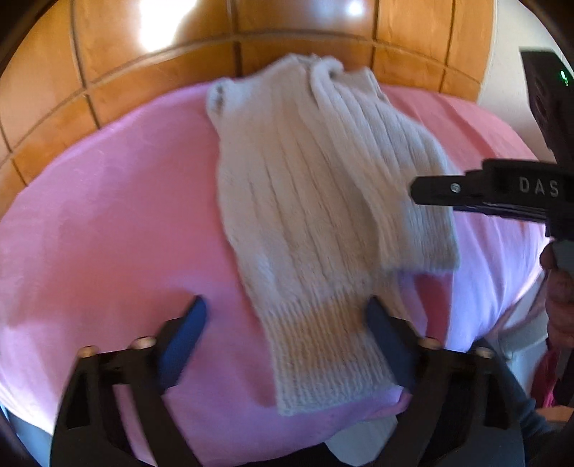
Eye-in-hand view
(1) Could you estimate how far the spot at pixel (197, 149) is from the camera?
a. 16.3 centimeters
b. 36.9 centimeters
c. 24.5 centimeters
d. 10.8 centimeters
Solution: c. 24.5 centimeters
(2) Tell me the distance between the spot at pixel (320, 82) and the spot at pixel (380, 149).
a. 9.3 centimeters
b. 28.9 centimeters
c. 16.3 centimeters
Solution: c. 16.3 centimeters
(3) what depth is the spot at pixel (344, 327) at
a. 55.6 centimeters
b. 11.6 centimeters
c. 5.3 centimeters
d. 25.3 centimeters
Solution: b. 11.6 centimeters
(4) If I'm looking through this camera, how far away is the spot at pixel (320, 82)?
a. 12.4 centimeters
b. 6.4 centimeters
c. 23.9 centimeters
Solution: c. 23.9 centimeters
